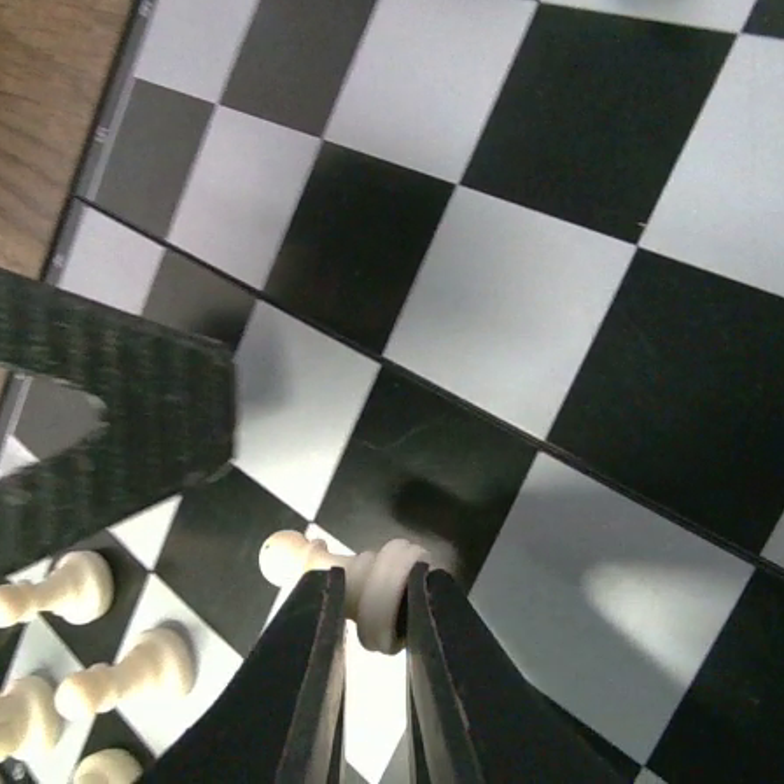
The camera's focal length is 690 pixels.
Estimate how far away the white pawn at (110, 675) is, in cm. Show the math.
Real size ≈ 2.5 cm
Opposite edges: (59, 688), (193, 656)
Size in the image = √((193 − 59)² + (688 − 656)²) = 138 px
Distance = focal length × real size ÷ size in the image = 690 × 2.5 ÷ 138 = 12.5 cm
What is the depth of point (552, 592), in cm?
10.1
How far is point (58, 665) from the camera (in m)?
0.160
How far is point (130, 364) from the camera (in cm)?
7.5
